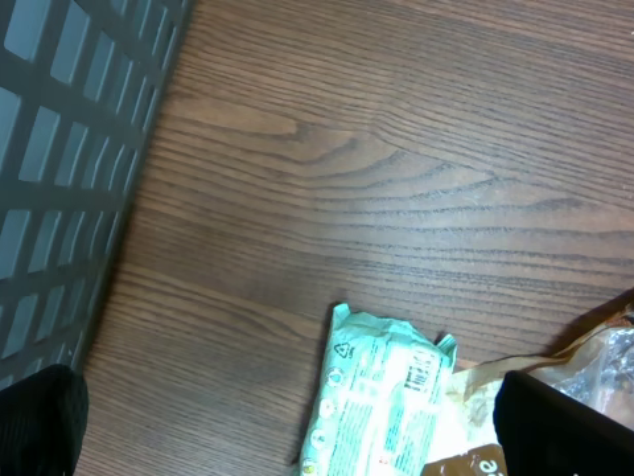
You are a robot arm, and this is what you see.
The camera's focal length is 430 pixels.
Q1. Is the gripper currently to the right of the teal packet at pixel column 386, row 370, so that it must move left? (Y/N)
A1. N

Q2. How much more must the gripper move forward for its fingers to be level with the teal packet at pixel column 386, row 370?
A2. 12.6 cm

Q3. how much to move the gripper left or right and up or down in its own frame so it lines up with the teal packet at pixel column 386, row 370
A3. 6.2 cm to the right, 11.2 cm down

